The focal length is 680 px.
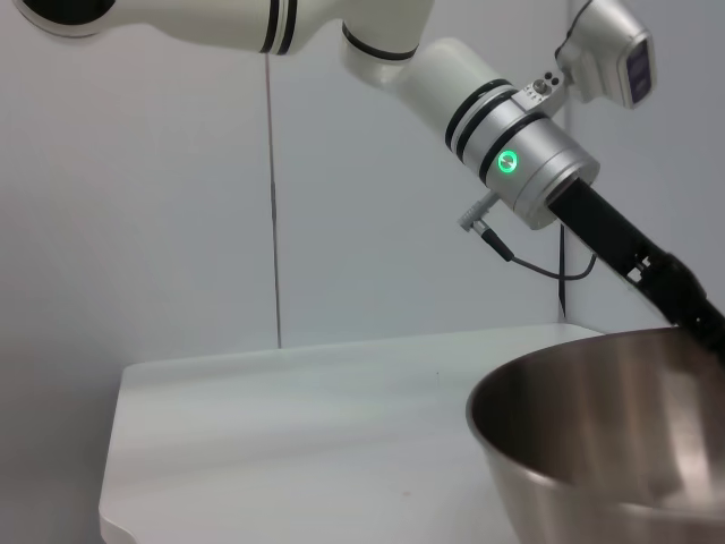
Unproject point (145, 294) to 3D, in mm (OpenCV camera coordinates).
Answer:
(-265, 24, 814)

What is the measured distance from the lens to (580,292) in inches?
37.85

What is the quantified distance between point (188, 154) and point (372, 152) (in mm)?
224

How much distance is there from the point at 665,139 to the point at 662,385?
0.47 metres

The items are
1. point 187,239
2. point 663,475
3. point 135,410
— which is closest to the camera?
point 663,475

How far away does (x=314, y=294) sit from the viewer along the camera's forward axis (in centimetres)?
87.4

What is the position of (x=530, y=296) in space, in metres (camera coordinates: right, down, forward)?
(0.227, 0.032, 0.971)

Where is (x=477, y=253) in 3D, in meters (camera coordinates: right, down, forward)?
(0.146, -0.028, 0.935)

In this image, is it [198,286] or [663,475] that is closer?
[663,475]

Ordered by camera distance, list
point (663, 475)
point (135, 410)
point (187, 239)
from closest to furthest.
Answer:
1. point (663, 475)
2. point (135, 410)
3. point (187, 239)

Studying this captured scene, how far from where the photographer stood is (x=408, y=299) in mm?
915

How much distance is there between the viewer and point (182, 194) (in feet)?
2.66

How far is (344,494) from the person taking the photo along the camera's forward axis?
1.540 feet

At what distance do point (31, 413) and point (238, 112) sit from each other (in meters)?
0.42

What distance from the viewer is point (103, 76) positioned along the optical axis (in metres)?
0.77

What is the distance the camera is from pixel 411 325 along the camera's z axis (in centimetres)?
92.2

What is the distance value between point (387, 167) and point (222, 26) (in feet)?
1.49

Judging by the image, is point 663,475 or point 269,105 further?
point 269,105

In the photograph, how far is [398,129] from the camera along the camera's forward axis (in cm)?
87.2

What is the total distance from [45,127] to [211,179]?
0.18 m

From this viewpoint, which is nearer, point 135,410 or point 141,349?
point 135,410

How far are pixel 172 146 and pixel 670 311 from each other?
0.57 m

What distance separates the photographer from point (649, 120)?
844 mm
